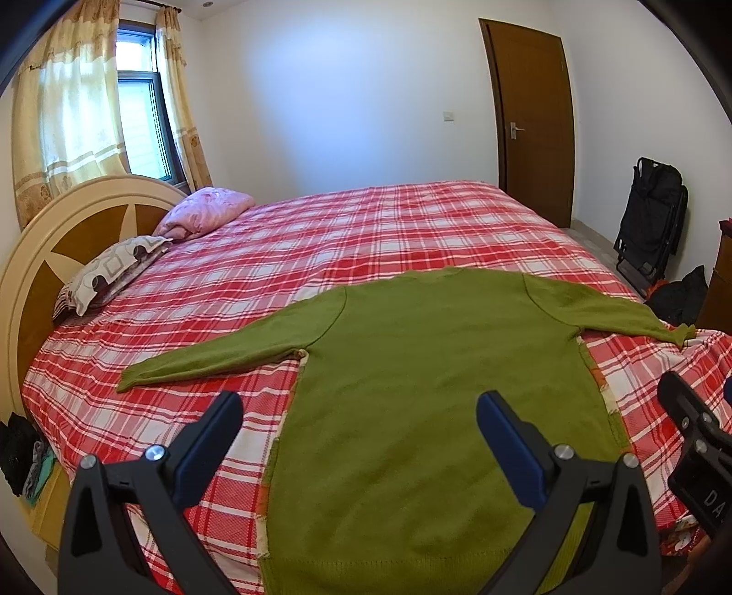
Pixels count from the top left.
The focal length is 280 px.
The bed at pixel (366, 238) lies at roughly 0.74 m from the camera.
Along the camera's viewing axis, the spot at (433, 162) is 2.08 m out.
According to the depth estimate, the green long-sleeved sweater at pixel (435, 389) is 0.32 m from the camera.
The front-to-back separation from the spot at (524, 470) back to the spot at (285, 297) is 0.50 m.
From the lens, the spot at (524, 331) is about 0.36 m away.
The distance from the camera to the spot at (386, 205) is 1.04 m.
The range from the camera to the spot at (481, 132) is 1.88 m.
